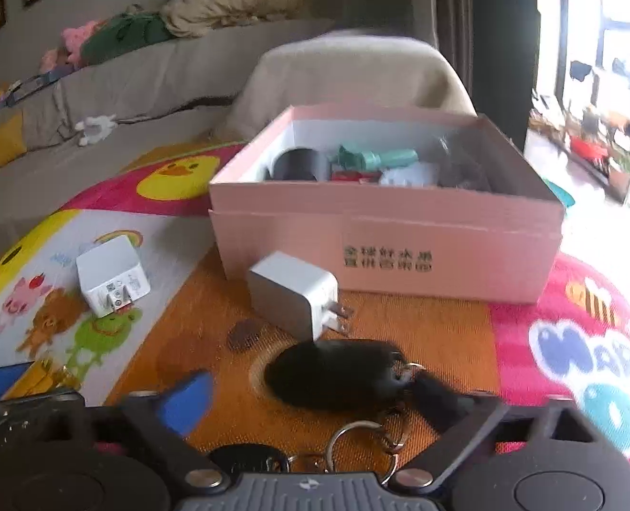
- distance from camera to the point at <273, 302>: 18.1 centimetres
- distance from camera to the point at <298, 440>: 13.6 centimetres
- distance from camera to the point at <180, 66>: 99.1 centimetres
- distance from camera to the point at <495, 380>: 15.2 centimetres
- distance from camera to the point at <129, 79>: 102.3 centimetres
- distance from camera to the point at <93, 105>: 108.0 centimetres
